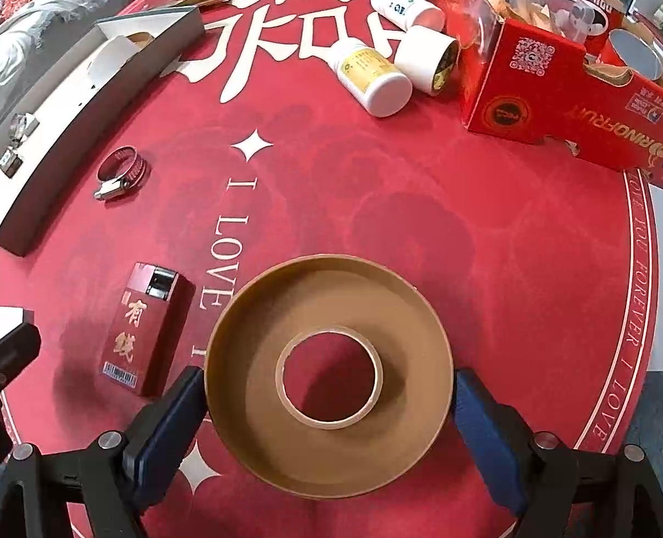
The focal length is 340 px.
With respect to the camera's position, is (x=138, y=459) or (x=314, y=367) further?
(x=314, y=367)

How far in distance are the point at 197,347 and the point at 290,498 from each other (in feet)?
0.29

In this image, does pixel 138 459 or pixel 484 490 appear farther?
pixel 484 490

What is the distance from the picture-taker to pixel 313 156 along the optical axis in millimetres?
200

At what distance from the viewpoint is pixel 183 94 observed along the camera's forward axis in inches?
9.25

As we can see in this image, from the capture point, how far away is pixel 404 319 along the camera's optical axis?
0.376 ft

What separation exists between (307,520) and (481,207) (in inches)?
7.52

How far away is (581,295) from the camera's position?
0.528ft

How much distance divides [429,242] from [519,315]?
0.06 m

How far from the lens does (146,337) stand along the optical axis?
15.1cm

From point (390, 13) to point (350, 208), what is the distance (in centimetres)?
21.4

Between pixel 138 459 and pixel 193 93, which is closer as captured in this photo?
pixel 138 459

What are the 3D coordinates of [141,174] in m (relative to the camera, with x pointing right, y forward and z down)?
(-0.131, 0.202, -0.066)

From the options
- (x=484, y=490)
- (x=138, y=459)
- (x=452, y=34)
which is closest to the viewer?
(x=138, y=459)

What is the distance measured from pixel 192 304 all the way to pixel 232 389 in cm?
7.8

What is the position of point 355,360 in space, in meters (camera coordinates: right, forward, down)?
(0.011, 0.154, 0.043)

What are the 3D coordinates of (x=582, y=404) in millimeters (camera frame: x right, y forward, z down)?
(139, 138, 73)

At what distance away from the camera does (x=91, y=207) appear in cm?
19.8

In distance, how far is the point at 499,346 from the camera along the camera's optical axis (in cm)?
15.4

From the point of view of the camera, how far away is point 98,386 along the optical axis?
0.497 ft

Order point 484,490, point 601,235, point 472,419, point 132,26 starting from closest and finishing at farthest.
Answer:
point 472,419
point 484,490
point 601,235
point 132,26

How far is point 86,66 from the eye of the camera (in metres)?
0.28

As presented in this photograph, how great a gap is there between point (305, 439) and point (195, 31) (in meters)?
0.36
